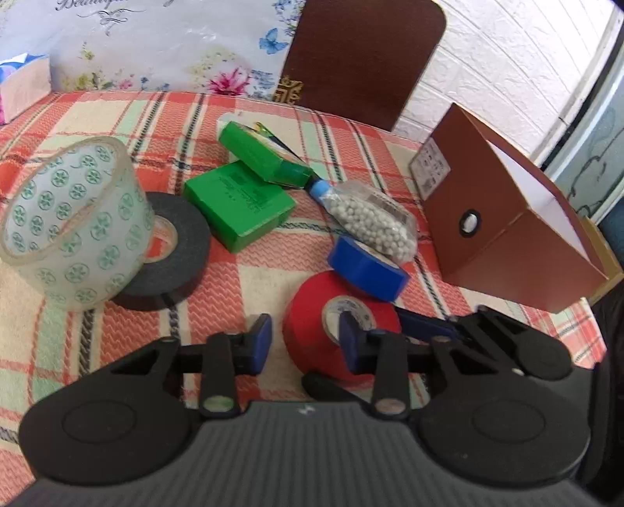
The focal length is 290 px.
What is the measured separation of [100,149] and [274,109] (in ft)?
0.81

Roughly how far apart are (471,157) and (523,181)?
207mm

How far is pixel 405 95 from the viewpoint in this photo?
386mm

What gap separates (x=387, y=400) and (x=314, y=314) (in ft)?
0.29

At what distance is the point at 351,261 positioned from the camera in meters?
0.16

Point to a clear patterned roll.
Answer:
[74, 222]

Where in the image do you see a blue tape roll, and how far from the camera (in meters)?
(366,268), 0.159 meters

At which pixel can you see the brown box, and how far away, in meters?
(507, 233), 0.186 meters

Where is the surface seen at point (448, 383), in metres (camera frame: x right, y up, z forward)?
(0.038, -0.035, 0.065)

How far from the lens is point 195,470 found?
0.04 metres

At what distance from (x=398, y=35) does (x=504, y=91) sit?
0.29 m

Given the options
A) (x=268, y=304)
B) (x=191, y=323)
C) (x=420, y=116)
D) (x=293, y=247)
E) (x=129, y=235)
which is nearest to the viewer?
(x=129, y=235)

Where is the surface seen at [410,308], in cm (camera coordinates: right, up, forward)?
(8.1, -4.2, 20.7)

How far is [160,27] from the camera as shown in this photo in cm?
23.6

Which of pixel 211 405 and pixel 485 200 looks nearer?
pixel 211 405

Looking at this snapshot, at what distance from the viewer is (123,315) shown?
13.0cm

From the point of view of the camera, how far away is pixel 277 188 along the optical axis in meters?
0.21

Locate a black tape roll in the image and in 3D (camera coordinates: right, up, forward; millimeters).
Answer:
[171,249], at (-74, 2, 151)

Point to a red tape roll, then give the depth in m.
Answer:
[307, 323], 0.143 m

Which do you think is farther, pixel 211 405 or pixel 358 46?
pixel 358 46

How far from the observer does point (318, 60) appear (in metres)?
0.32

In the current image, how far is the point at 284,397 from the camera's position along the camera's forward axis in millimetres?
133
